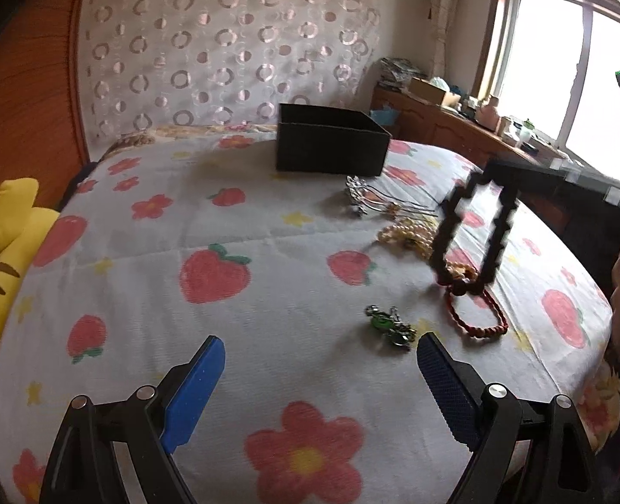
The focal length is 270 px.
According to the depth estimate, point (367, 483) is 0.082m from the camera.
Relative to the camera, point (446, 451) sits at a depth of 0.091m.
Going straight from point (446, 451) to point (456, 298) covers 0.111m.
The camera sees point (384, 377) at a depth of 0.125m.
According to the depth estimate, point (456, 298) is 0.172m from the camera.
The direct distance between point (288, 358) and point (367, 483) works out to 0.076m.
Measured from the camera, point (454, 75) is 1.560m away.
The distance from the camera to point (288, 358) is 0.129m.
